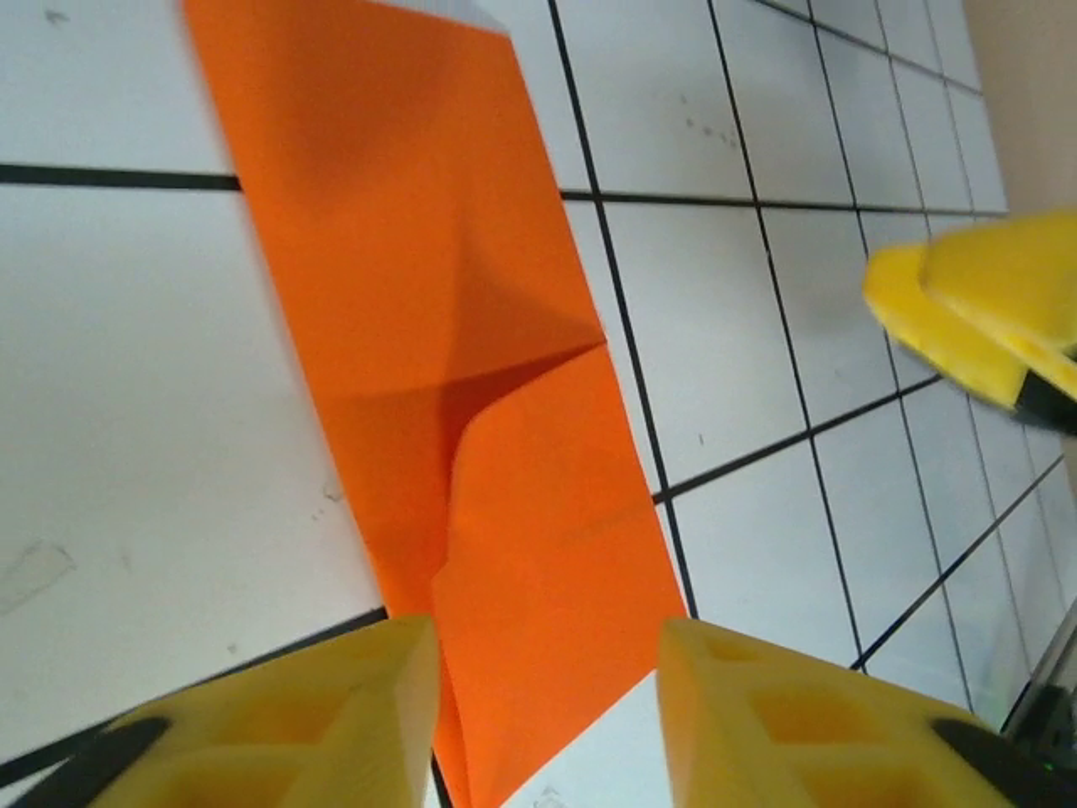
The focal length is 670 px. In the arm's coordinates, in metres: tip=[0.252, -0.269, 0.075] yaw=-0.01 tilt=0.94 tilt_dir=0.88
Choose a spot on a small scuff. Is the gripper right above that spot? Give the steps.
Small scuff: at (42, 563)
Spot straight below the gripper: (340, 615)
Error right in the picture: about -0.054 m
Error up in the picture: about 0.011 m
Picture right, in the arm's axes = (cos(yaw), sin(yaw)) = (cos(-0.01), sin(-0.01)) = (1.000, -0.010)
Picture up, in the arm's axes = (-sin(yaw), cos(yaw)) = (0.010, 1.000)
Move = error right * picture right + error up * picture up = -0.054 * (1.000, -0.010) + 0.011 * (0.010, 1.000) = (-0.054, 0.012) m
Target = tip + move = (0.252, -0.269) + (-0.054, 0.012) = (0.198, -0.257) m
Distance to move = sqrt((-0.054)^2 + 0.012^2) = 0.055 m
Lined up (within 0.02 m)? 0.055 >= 0.02, so no
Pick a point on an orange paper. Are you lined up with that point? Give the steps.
Orange paper: at (379, 122)
Spot straight below the gripper: (340, 615)
Error right in the picture: about 0.000 m
Error up in the picture: about 0.120 m
Picture right, in the arm's axes = (cos(yaw), sin(yaw)) = (cos(-0.01), sin(-0.01)) = (1.000, -0.010)
Picture up, in the arm's axes = (-sin(yaw), cos(yaw)) = (0.010, 1.000)
Move = error right * picture right + error up * picture up = 0.000 * (1.000, -0.010) + 0.120 * (0.010, 1.000) = (0.001, 0.120) m
Target = tip + move = (0.252, -0.269) + (0.001, 0.120) = (0.253, -0.149) m
Distance to move = sqrt(0.001^2 + 0.120^2) = 0.120 m
Lined up (within 0.02 m)? 0.120 >= 0.02, so no
